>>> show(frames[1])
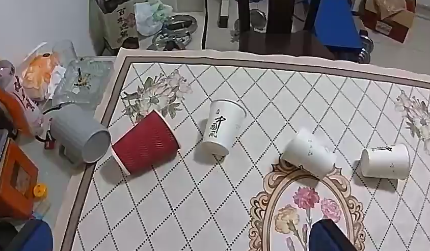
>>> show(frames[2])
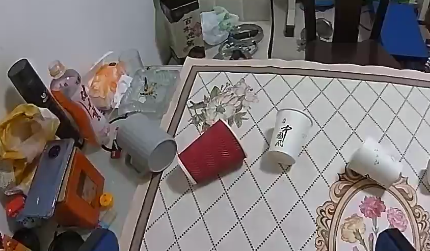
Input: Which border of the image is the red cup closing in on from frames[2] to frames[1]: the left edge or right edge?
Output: left edge
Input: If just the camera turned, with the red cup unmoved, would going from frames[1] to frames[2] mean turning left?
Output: yes
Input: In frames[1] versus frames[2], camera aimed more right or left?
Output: right
